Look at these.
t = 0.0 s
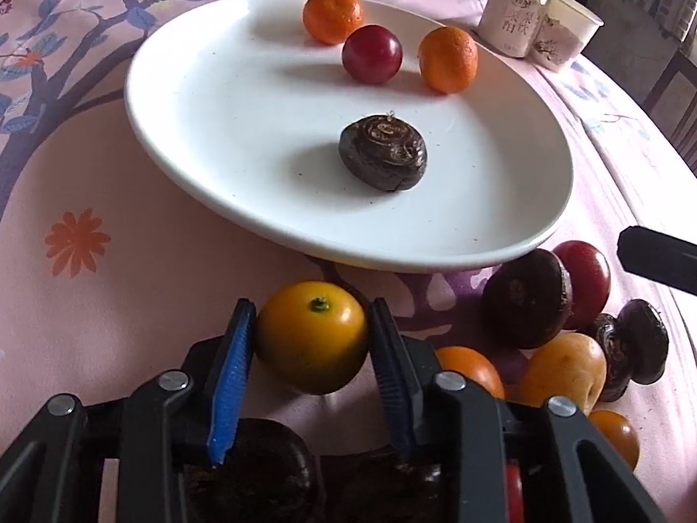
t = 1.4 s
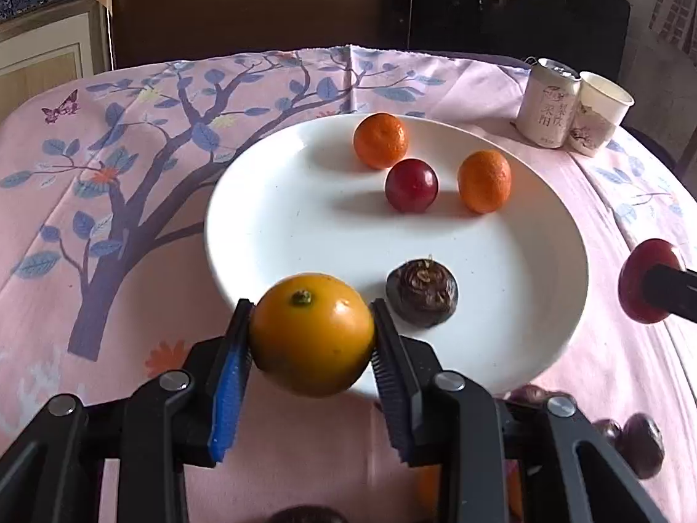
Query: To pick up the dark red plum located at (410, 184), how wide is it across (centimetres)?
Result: approx. 3.9 cm
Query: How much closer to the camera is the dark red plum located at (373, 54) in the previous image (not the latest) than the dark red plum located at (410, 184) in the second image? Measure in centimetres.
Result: 3.9 cm
